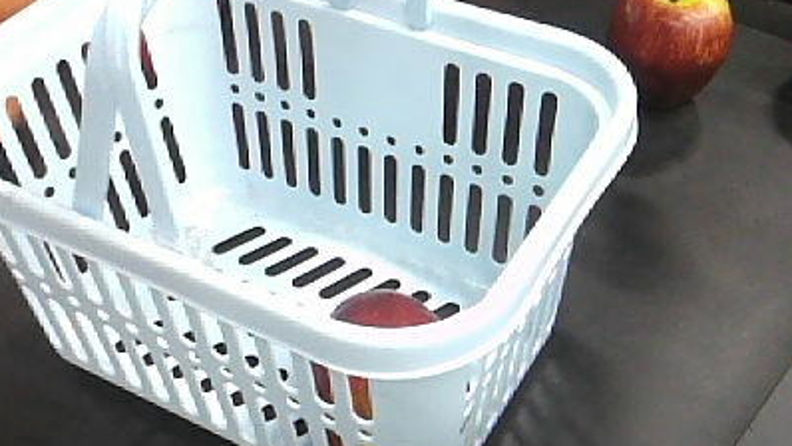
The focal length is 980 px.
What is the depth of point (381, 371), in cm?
31.2
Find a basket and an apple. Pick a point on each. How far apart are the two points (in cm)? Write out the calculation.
Basket: pixel (190, 275), depth: about 32.7 cm
Apple: pixel (385, 309), depth: about 41.3 cm
Difference in the image plane: about 6.4 cm
Depth difference = 41.3 - 32.7 = 8.6 cm
Straight-line distance = sqrt(difference in the image plane^2 + depth difference^2) = sqrt(6.4^2 + 8.6^2) = 10.7 cm
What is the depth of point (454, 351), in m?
0.312
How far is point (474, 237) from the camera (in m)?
0.532
